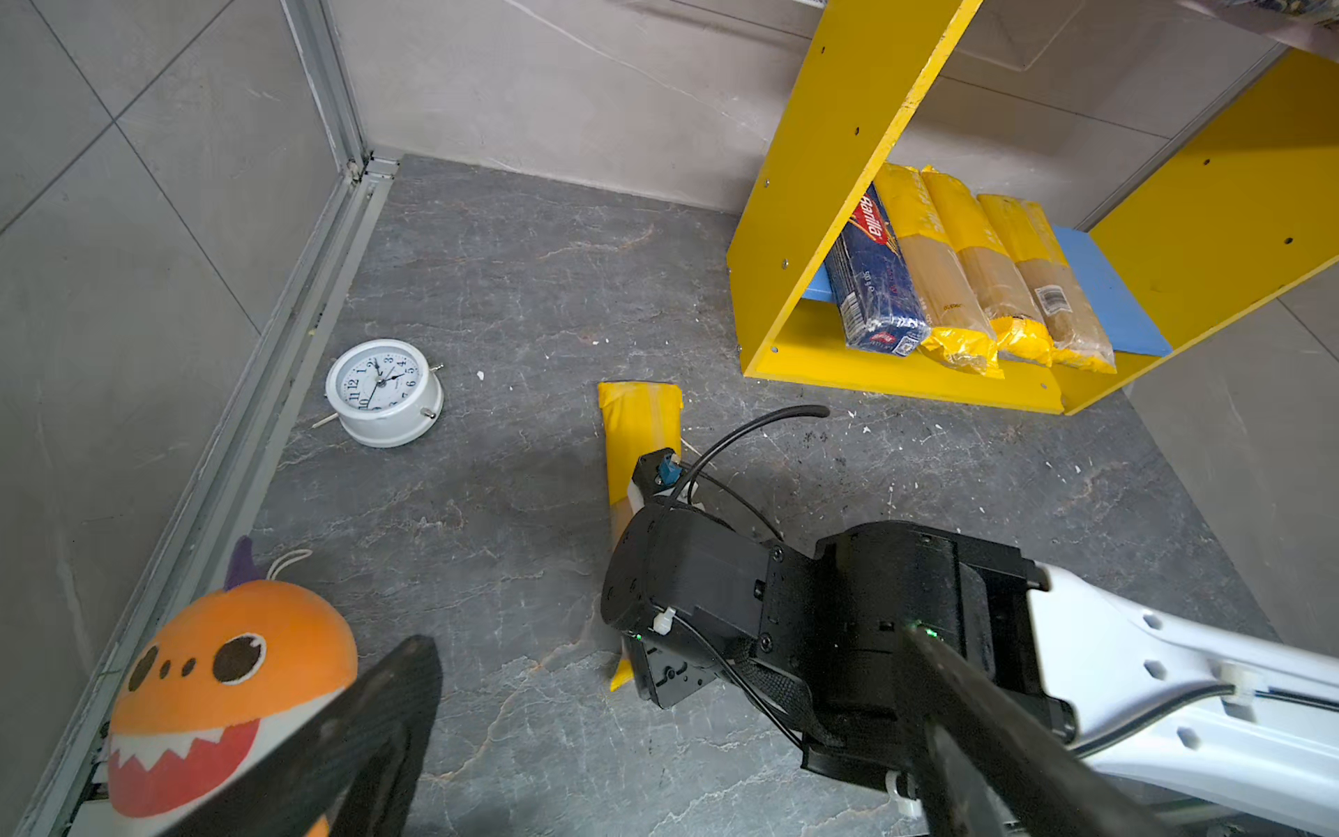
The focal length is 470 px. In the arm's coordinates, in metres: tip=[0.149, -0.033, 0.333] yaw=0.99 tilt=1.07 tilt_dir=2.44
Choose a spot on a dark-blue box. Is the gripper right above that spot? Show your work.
Dark-blue box: at (886, 323)
Going straight down, the gripper lands at: (571, 720)
Error right in the image ≈ 0.229 m
Error up in the image ≈ 0.265 m
Image right, in the arm's axes = (cos(yaw), sin(yaw)) = (cos(0.99), sin(0.99)) = (0.549, 0.836)
Image up, in the arm's axes = (-sin(yaw), cos(yaw)) = (-0.836, 0.549)
Move = error right · image right + error up · image up = 0.229 · (0.549, 0.836) + 0.265 · (-0.836, 0.549) = (-0.096, 0.337) m
Goal = tip + move = (0.149, -0.033) + (-0.096, 0.337) = (0.053, 0.304) m
Length of the move = √((-0.096)² + 0.337²) = 0.350 m
Lined up (within 0.02 m)? 0.350 ≥ 0.02, so no
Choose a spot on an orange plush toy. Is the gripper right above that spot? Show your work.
Orange plush toy: at (253, 658)
Going straight down, the gripper lands at: (571, 720)
Error right in the image ≈ -0.181 m
Error up in the image ≈ 0.025 m
Image right, in the arm's axes = (cos(yaw), sin(yaw)) = (cos(0.99), sin(0.99)) = (0.549, 0.836)
Image up, in the arm's axes = (-sin(yaw), cos(yaw)) = (-0.836, 0.549)
Move = error right · image right + error up · image up = -0.181 · (0.549, 0.836) + 0.025 · (-0.836, 0.549) = (-0.120, -0.138) m
Goal = tip + move = (0.149, -0.033) + (-0.120, -0.138) = (0.029, -0.171) m
Length of the move = √((-0.120)² + (-0.138)²) = 0.183 m
Lined up (within 0.02 m)? 0.183 ≥ 0.02, so no
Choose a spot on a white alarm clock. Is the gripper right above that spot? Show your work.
White alarm clock: at (383, 390)
Going straight down, the gripper lands at: (571, 720)
Error right in the image ≈ -0.192 m
Error up in the image ≈ 0.229 m
Image right, in the arm's axes = (cos(yaw), sin(yaw)) = (cos(0.99), sin(0.99)) = (0.549, 0.836)
Image up, in the arm's axes = (-sin(yaw), cos(yaw)) = (-0.836, 0.549)
Move = error right · image right + error up · image up = -0.192 · (0.549, 0.836) + 0.229 · (-0.836, 0.549) = (-0.297, -0.035) m
Goal = tip + move = (0.149, -0.033) + (-0.297, -0.035) = (-0.148, -0.068) m
Length of the move = √((-0.297)² + (-0.035)²) = 0.299 m
Lined up (within 0.02 m)? 0.299 ≥ 0.02, so no
